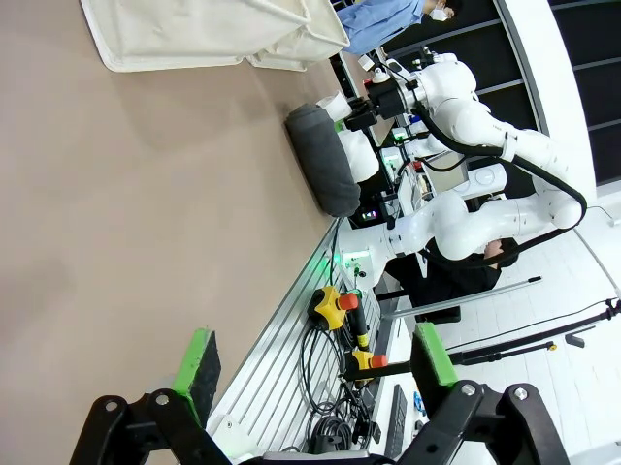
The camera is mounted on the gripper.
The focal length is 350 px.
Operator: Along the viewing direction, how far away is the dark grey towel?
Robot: around 58.5 centimeters
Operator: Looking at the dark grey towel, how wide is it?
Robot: around 7.8 centimeters
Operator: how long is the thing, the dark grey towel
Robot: around 20.8 centimeters
